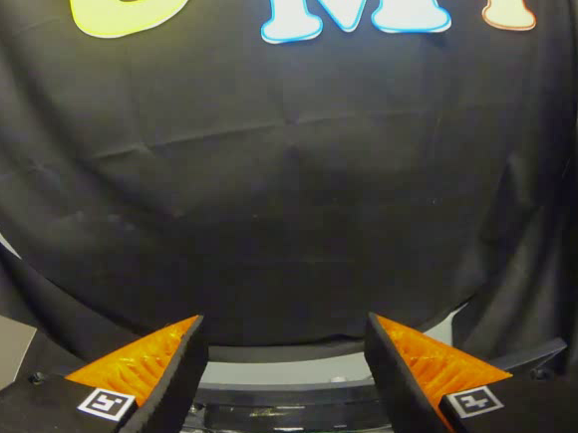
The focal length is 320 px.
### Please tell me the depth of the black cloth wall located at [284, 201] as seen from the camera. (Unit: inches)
27.3 inches

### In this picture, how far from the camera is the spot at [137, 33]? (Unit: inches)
18.5 inches

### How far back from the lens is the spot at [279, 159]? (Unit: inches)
25.0 inches

